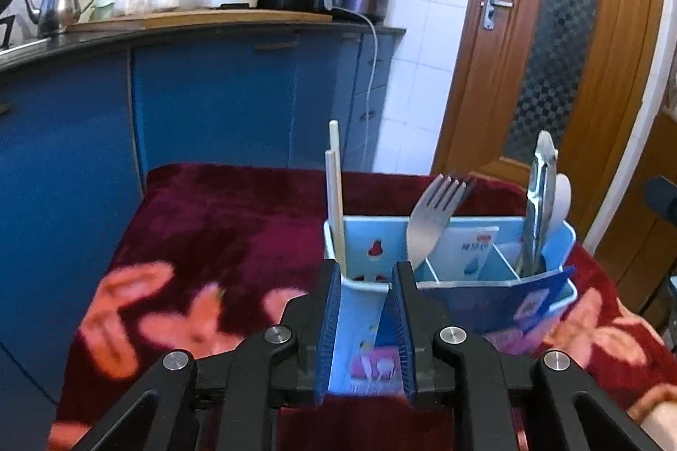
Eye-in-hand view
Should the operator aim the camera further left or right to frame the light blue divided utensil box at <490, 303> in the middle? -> right
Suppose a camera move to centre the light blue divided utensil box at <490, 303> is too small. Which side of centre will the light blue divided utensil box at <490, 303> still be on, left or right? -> right
